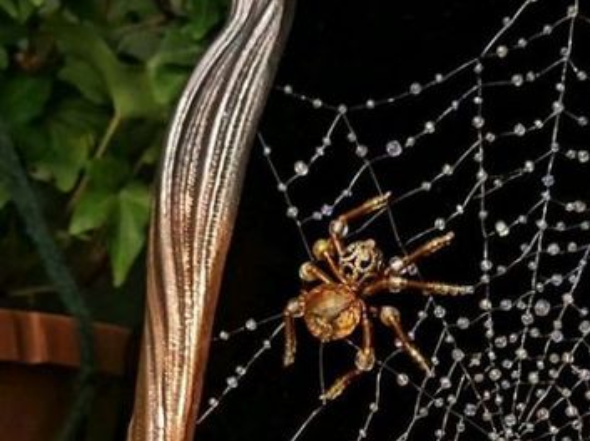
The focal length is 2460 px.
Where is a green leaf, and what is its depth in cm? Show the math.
Location: (127, 229)
Edge pixels: (117, 284), (137, 182)
Apparent span = √((137 − 117)² + (284 − 182)²) = 104 px
Physical span ≈ 2.9 cm
Depth = focal length × physical span / apparent span = 2460 × 2.9 / 104 = 68.6 cm
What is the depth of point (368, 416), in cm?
57.0
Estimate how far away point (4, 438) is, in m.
0.659
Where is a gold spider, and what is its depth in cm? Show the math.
Location: (353, 293)
Edge pixels: (289, 364), (390, 194)
Apparent span = √((390 − 289)² + (364 − 194)²) = 198 px
Physical span ≈ 4.6 cm
Depth = focal length × physical span / apparent span = 2460 × 4.6 / 198 = 57.2 cm
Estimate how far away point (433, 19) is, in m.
0.575
